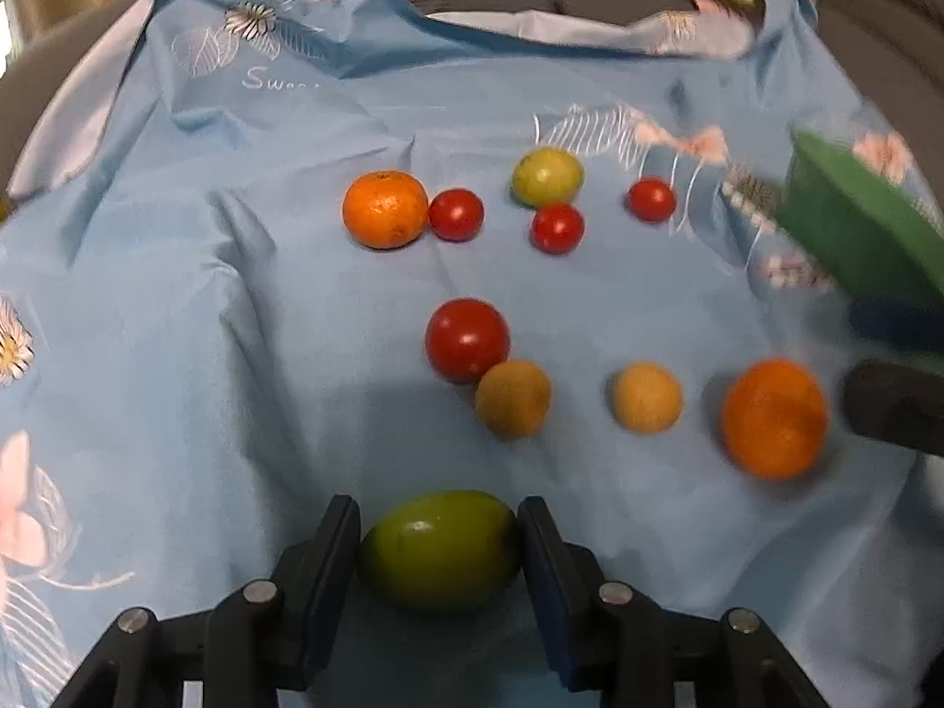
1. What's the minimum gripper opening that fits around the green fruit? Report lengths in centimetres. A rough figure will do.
The green fruit measures 4cm across.
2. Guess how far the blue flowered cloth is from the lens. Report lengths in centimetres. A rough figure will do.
The camera sees the blue flowered cloth at a depth of 16cm.
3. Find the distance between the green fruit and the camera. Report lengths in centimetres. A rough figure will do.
The photo places the green fruit at a depth of 10cm.
